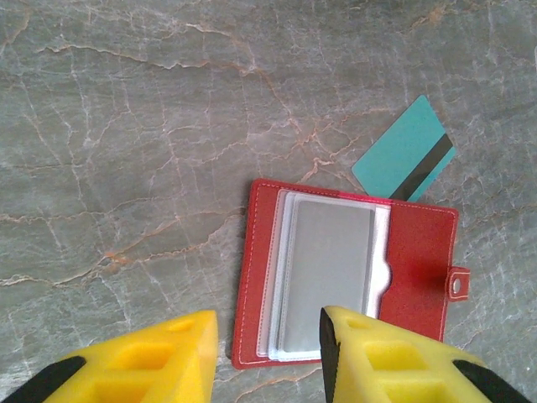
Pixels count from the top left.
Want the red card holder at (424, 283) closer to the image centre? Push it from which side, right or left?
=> right
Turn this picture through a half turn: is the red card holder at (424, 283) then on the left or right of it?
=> left
